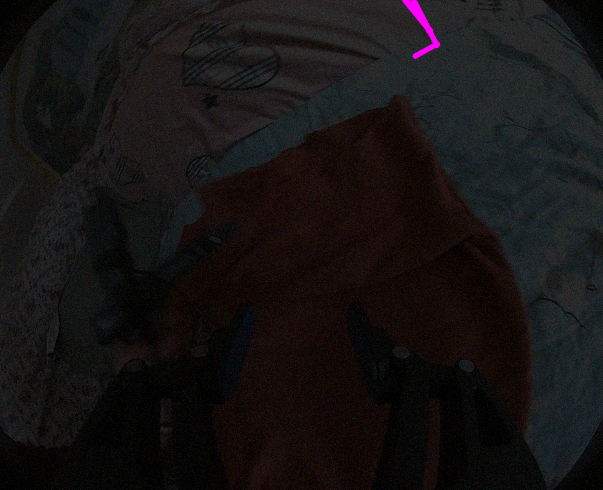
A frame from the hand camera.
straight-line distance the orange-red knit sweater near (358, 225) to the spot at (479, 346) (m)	0.162
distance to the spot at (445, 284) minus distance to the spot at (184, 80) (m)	-0.204
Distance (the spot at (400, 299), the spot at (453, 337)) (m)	0.055
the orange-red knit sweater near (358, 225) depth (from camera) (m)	0.230
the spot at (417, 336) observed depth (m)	0.138
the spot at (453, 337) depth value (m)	0.118
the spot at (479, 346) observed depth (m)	0.101
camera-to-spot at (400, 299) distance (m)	0.163
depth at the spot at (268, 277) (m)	0.286
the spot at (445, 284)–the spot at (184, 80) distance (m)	0.548
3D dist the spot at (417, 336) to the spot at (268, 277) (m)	0.192
